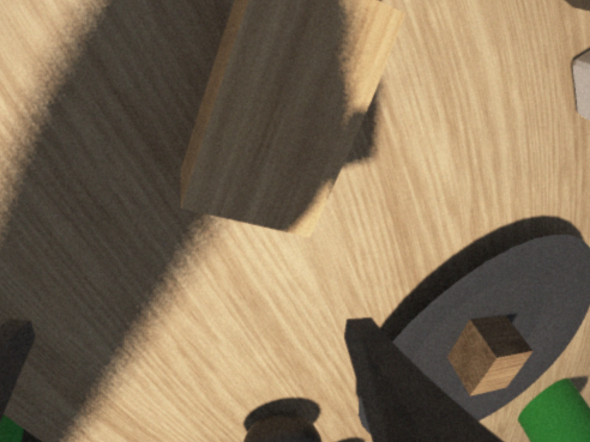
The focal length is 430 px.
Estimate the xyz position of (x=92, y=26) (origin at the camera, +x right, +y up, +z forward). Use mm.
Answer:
(-75, 75, 138)

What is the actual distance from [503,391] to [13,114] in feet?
1.39

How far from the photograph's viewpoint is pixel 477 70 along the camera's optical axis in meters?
0.19

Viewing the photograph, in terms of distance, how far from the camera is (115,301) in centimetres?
20.6

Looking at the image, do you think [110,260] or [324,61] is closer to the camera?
[324,61]

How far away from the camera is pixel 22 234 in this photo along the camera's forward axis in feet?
0.57

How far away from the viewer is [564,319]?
31.2 centimetres

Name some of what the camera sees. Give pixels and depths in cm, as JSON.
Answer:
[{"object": "mug", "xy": [561, 428], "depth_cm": 37.2}, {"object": "block", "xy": [286, 96], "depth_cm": 14.0}, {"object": "plate", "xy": [517, 291], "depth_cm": 28.3}]

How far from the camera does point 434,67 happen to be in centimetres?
18.3

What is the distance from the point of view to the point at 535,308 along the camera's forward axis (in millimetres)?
303

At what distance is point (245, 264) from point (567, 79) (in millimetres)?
213

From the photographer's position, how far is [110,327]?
0.21 metres

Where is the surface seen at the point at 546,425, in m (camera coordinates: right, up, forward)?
(0.292, -0.227, 0.389)

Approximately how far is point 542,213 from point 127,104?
0.842ft

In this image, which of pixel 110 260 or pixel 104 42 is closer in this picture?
pixel 104 42

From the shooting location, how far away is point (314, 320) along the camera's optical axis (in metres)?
0.25

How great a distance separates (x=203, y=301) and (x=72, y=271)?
70 mm
